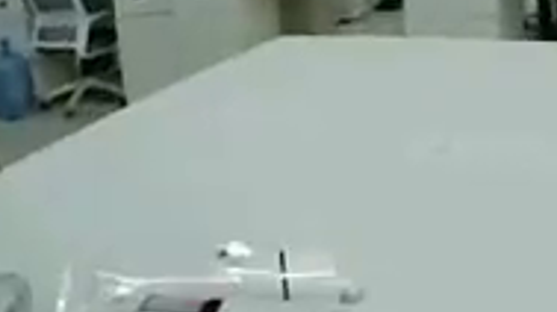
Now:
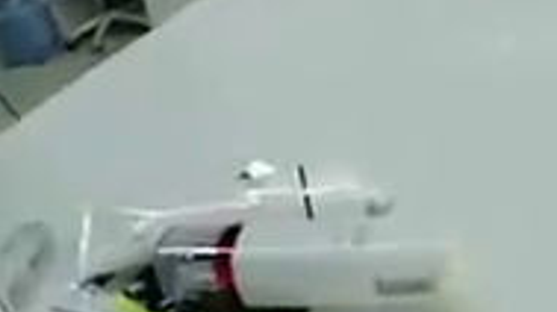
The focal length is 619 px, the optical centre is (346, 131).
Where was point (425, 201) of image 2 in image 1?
[397, 295]
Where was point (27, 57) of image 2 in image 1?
[1, 111]
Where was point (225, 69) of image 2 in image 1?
[207, 150]
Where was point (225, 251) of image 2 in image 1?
out of view
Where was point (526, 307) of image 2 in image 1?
out of view
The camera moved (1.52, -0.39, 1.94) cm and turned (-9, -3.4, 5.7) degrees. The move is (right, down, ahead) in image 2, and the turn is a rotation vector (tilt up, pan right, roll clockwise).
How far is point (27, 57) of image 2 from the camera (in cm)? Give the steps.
Match in image 1: (1, 111)
Lens distortion: too large to triangulate
Depth by eye ≈ 338.0 cm
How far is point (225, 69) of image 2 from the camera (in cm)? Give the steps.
Match in image 1: (207, 150)
Lens distortion: small
Without the rotation = (207, 150) rotated by (9, 3.4, -5.7) degrees = (242, 65)
Shift in x = 242 − 225 = 17 px
Pixels from centre = 242 − 346 = -104 px
Depth = (focal length × move right − pixels from centre × move ahead) / shift = (619 × 1.52 − (-104) × 1.94) / 17 = (940.88 − (-201.76)) / 17 = 1142.64 / 17 = 67.2 cm
